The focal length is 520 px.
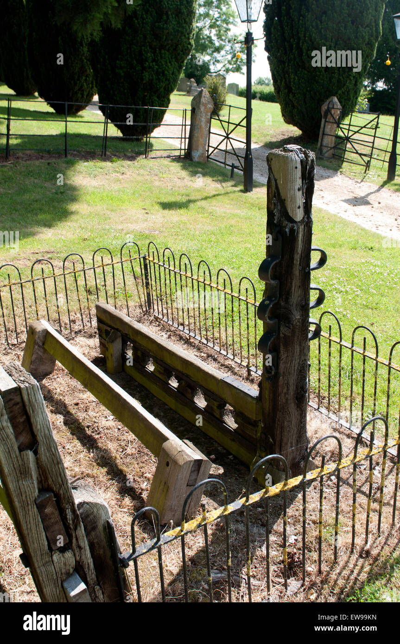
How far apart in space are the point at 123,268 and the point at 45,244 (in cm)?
155

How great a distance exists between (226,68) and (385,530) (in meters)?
52.5

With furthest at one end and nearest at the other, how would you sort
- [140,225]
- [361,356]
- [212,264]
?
1. [140,225]
2. [212,264]
3. [361,356]

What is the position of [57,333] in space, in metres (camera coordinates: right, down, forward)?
(-1.48, 0.12, 5.42)

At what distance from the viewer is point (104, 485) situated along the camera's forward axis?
13.5 ft

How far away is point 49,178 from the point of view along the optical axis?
11.6 metres

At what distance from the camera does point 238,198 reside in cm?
1234

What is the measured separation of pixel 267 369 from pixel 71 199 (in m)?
8.52

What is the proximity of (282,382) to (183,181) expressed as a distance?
1023cm

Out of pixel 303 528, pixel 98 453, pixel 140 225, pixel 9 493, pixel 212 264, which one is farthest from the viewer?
pixel 140 225

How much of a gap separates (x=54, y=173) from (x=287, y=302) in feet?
32.0

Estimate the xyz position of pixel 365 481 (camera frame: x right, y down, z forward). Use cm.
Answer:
(132, 127, 414)

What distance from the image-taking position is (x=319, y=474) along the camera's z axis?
299cm

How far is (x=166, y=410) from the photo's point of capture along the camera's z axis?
17.1 feet

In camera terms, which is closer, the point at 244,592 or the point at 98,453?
the point at 244,592

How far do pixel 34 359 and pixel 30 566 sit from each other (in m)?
3.34

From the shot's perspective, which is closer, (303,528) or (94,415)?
(303,528)

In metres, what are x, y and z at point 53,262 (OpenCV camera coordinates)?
(-2.33, -0.94, 8.27)

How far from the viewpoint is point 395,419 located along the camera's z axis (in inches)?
187

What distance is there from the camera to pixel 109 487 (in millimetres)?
4094

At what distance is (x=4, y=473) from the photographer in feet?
7.02

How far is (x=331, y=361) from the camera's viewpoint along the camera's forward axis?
585 centimetres

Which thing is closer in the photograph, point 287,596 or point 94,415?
point 287,596
